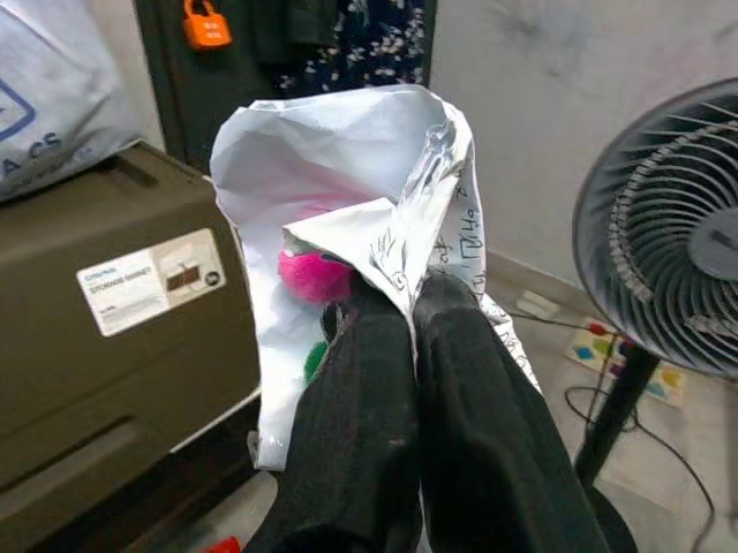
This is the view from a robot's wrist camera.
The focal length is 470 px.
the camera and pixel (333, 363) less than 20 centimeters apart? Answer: yes
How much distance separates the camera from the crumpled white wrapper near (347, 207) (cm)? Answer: I'd estimate 10.3 centimeters.
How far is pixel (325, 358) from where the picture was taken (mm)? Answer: Its depth is about 71 millimeters.
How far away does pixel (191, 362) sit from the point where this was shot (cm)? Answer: 38.1 centimeters from the camera.
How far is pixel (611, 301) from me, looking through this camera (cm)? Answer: Close to 46.8 centimeters.
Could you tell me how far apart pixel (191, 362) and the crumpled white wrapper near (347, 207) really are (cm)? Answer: 32.2 centimeters
